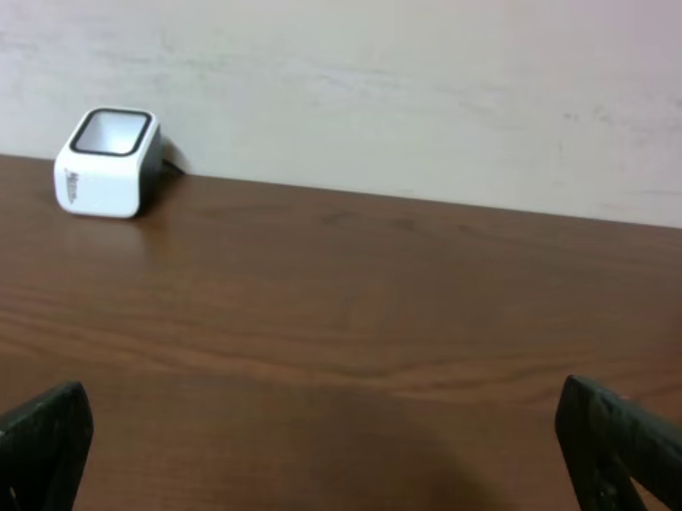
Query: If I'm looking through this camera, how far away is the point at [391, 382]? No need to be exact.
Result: 322 mm
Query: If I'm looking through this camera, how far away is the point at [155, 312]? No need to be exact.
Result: 354 mm
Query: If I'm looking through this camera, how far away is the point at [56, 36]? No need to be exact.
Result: 515 mm
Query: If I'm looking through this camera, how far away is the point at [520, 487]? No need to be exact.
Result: 264 mm
